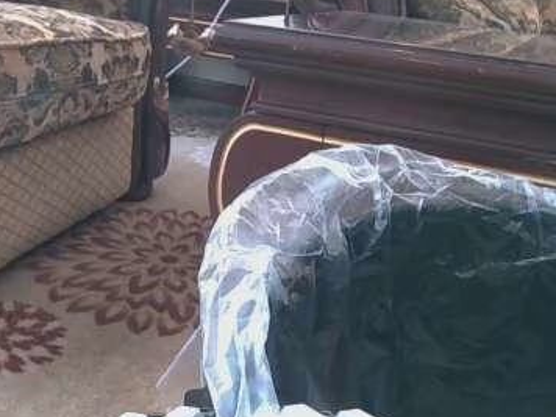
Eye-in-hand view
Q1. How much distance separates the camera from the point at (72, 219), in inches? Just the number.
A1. 49.7

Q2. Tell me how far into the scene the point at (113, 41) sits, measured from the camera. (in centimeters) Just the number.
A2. 112.9

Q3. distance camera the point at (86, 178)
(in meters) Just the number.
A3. 1.276

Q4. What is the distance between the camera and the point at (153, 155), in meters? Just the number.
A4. 1.547

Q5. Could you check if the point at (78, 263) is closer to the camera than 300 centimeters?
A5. Yes

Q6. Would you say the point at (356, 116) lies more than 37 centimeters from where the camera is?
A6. Yes

